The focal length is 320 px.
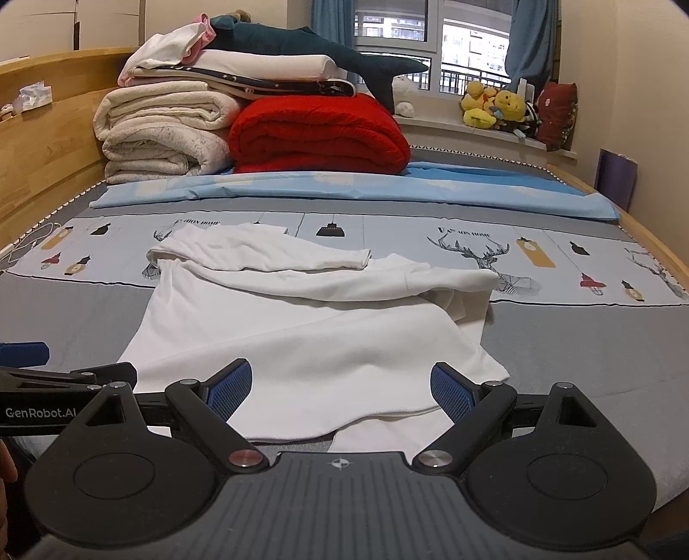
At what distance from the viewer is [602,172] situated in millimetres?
1041

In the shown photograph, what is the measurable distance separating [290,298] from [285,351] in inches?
4.69

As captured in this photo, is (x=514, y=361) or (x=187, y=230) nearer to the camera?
(x=514, y=361)

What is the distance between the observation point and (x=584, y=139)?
1121 millimetres

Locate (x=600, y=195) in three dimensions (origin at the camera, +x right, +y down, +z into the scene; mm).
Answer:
(940, -343, 859)

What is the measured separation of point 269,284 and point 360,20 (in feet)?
7.386

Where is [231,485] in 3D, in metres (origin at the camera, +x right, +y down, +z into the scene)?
(-0.020, 0.035, 0.048)

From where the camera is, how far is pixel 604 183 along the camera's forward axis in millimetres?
1048

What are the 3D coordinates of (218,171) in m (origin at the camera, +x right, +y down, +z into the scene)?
(-0.412, -0.397, 0.974)

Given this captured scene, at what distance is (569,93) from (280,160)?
140.4 centimetres

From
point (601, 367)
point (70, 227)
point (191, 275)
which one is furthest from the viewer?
point (70, 227)

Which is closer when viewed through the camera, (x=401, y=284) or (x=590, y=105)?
(x=401, y=284)

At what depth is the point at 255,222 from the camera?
68.3cm

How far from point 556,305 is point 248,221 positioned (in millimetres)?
641

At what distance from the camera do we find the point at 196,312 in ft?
1.401

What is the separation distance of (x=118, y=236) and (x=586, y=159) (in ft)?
6.204

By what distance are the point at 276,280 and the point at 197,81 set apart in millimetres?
876

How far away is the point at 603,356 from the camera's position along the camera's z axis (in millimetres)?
358

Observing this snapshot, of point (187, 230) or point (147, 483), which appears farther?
point (187, 230)

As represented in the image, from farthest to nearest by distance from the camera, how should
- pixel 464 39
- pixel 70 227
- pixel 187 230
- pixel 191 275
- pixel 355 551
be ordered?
pixel 464 39 → pixel 70 227 → pixel 187 230 → pixel 191 275 → pixel 355 551

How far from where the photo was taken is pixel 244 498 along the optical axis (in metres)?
0.045

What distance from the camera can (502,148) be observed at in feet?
4.318

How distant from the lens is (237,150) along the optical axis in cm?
92.6
